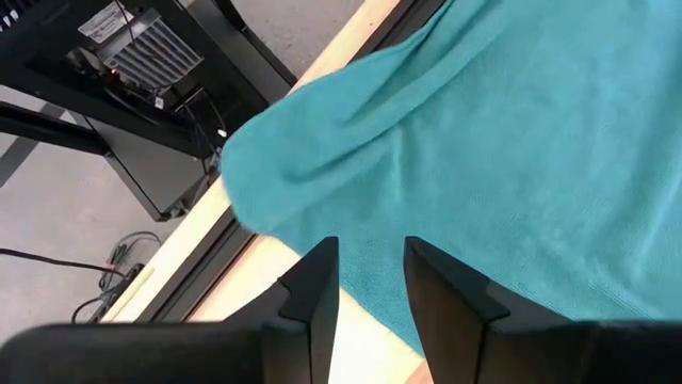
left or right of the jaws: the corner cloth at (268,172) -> Left
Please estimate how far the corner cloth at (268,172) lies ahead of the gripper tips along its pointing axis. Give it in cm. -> Approx. 11.0cm
